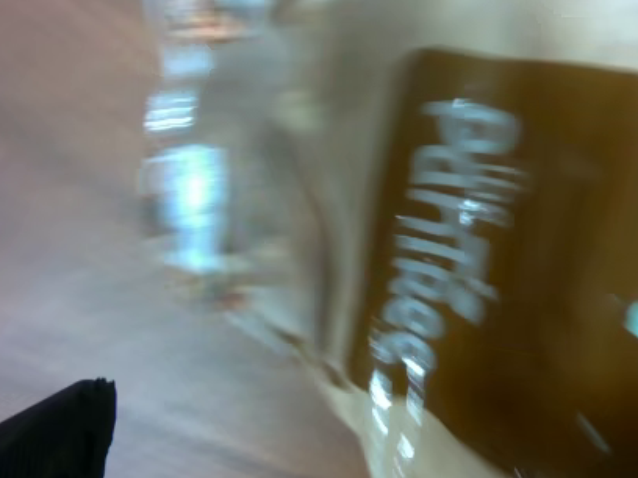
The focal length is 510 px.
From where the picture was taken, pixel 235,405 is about 0.282 m away.
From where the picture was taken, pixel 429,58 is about 0.231 m away.
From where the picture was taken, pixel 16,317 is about 0.277 m away.
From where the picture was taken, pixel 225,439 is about 0.289 m away.
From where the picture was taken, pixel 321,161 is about 0.246 m away.
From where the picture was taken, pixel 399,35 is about 0.230 m away.
